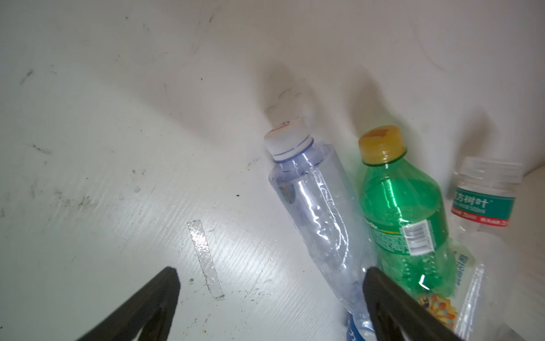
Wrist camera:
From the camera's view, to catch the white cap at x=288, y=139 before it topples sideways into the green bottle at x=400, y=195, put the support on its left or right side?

right

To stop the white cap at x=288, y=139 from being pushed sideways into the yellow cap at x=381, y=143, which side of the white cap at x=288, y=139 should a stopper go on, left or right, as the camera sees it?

right

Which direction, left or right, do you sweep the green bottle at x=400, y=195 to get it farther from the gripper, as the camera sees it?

right

